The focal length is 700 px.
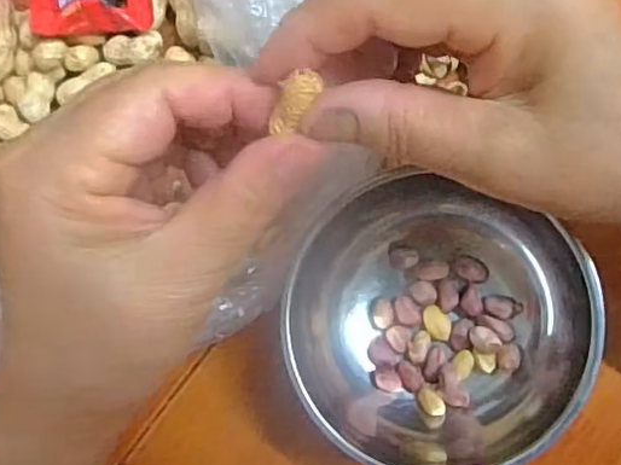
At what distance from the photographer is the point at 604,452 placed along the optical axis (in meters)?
0.29

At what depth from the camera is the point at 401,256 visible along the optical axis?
11.45 inches

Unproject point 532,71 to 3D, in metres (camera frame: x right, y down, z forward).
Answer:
(0.058, -0.041, 0.175)

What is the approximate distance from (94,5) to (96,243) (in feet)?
0.55

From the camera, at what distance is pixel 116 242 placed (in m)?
0.20

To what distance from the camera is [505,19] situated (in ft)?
0.56

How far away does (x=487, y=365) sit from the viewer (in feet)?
0.93

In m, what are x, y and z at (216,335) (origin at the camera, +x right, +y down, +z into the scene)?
(-0.036, 0.043, 0.293)

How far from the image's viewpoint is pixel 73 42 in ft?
1.11

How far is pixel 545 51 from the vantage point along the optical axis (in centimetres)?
17.1

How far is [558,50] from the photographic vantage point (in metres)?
0.17

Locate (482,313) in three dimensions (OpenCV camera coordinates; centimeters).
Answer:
(7.3, 3.4, 28.4)

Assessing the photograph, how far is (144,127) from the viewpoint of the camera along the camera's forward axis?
201 millimetres
